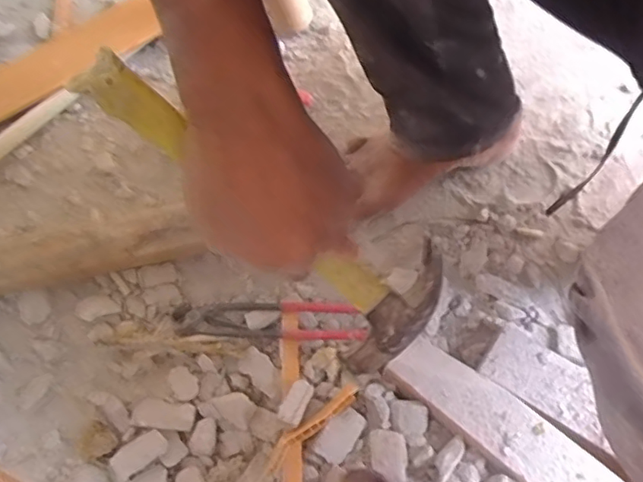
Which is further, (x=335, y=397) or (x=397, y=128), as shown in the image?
(x=397, y=128)

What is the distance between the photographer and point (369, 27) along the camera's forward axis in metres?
0.454

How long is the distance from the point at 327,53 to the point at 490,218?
300mm

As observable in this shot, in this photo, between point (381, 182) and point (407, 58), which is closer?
point (407, 58)

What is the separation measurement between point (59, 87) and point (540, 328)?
0.613 metres

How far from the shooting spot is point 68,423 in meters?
0.534

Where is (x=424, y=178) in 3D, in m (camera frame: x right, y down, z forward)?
(0.109, -0.067, 0.599)

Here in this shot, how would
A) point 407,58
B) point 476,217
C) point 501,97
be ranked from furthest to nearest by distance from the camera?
point 476,217 → point 501,97 → point 407,58

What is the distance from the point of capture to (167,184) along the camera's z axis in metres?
0.651

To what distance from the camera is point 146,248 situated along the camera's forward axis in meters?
0.568

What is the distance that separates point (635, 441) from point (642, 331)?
0.040 metres

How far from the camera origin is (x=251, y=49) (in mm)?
264

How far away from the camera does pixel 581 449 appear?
478 mm

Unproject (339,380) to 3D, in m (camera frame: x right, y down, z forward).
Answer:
(0.017, 0.130, 0.525)

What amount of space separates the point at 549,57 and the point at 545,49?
0.012m

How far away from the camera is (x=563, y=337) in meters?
0.541

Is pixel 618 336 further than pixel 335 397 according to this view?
No

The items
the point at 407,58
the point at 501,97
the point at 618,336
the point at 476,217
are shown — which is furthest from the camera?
the point at 476,217

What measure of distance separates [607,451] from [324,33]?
1.876ft

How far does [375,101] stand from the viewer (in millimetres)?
686

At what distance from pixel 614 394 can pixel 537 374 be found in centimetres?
32.7

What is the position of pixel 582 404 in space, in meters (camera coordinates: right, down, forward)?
(0.228, 0.142, 0.492)

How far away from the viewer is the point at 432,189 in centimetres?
63.1
